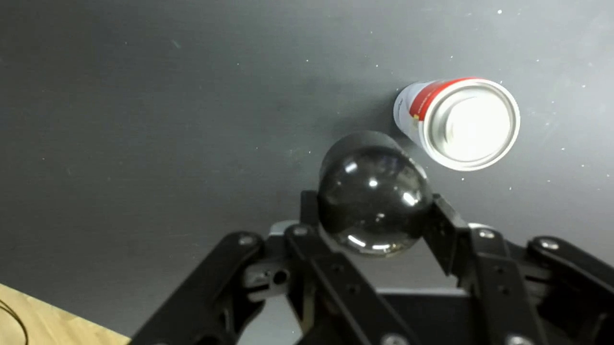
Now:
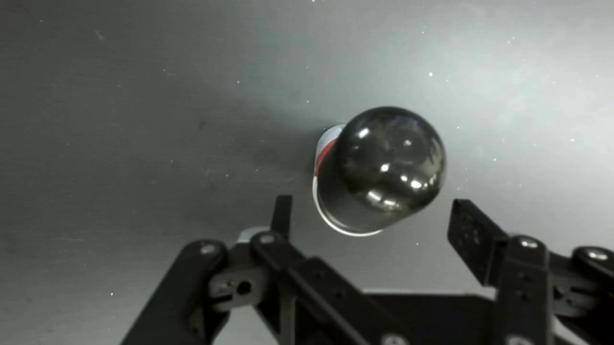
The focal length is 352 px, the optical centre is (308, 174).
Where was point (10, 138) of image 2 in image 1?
[115, 153]
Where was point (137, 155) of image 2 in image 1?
[225, 147]
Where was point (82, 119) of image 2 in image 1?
[173, 123]
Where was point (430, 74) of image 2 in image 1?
[500, 11]
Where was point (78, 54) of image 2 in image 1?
[161, 65]
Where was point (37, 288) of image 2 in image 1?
[156, 283]
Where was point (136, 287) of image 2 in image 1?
hidden
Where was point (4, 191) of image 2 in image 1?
[117, 201]
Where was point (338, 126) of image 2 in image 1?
[413, 85]
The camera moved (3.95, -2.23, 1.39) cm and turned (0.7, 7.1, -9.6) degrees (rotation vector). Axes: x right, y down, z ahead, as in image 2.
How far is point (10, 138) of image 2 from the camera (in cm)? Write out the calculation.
Same point in image 1: (115, 153)
Lens distortion: small
With the camera's turn undone = (115, 153) rotated by (-0.7, -7.1, 9.6) degrees = (61, 118)
Shift in x = 61 − 10 = 51 px
Pixels from centre = 61 − 308 = -247 px
Depth = (focal length × move right − pixels from centre × move ahead) / shift = (352 × 3.95 − (-247) × 1.39) / 51 = (1390.4 − (-343.33)) / 51 = 1733.73 / 51 = 34.0 cm
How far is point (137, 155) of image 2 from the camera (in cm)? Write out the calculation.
Same point in image 1: (225, 147)
Lens distortion: small
With the camera's turn undone = (225, 147) rotated by (-0.7, -7.1, 9.6) degrees = (183, 133)
Shift in x = 183 − 137 = 46 px
Pixels from centre = 183 − 308 = -125 px
Depth = (focal length × move right − pixels from centre × move ahead) / shift = (352 × 3.95 − (-125) × 1.39) / 46 = (1390.4 − (-173.75)) / 46 = 1564.15 / 46 = 34.0 cm
